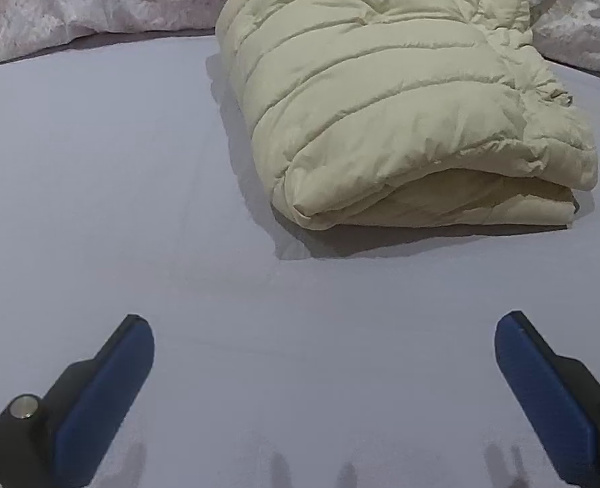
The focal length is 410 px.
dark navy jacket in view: 0
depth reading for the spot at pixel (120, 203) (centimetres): 29.1
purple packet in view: 0
